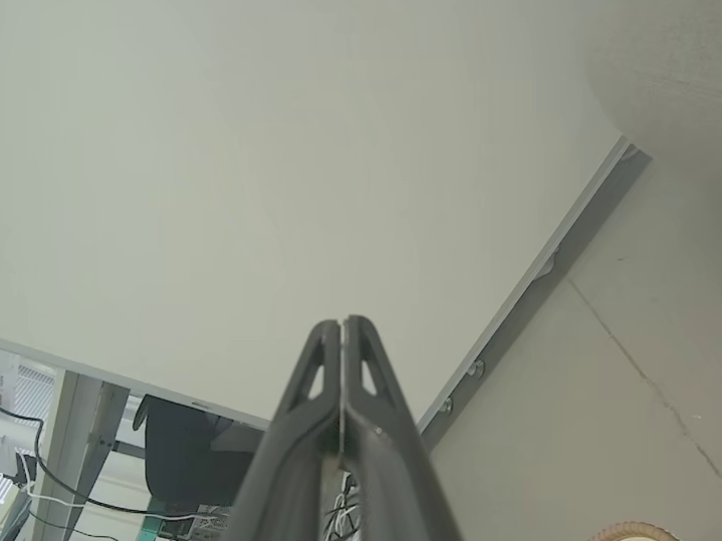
the spot at (221, 330)-the spot at (623, 110) closer to camera: the spot at (623, 110)
distant one of the spot at (644, 250), the spot at (686, 337): the spot at (644, 250)
the spot at (24, 209) camera depth: 67.4 centimeters
distance from camera to the spot at (623, 419): 64.1 centimeters
distance the spot at (221, 330) to the spot at (559, 127): 60.8 centimeters
Euclidean the spot at (686, 337)–the spot at (24, 209): 88.3 centimeters
camera range to the spot at (559, 127): 70.6 centimeters
